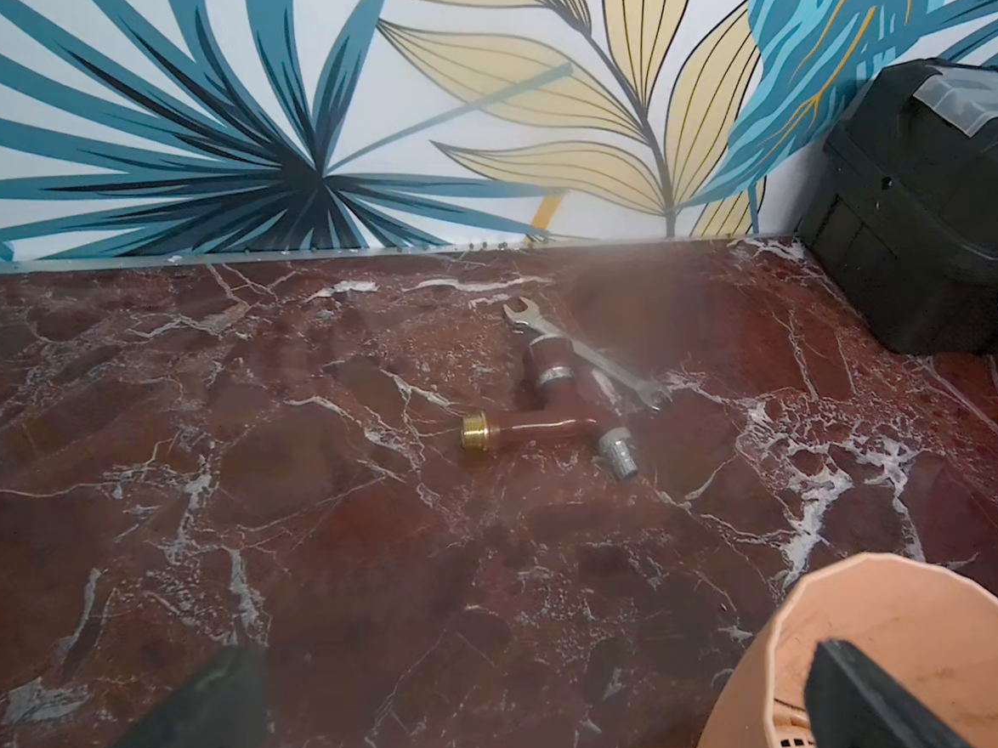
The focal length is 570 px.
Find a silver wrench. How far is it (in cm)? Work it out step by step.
Position in the image: (525, 317)
Edges: (509, 304), (664, 404)
Span in pixels = √((664 − 509)² + (404 − 304)²) = 184 px
True span ≈ 14.5 cm
Depth = focal length × true span / span in pixels = 570 × 14.5 / 184 = 44.9 cm
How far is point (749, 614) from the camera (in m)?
0.33
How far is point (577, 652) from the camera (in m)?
0.30
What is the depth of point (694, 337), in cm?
48.8
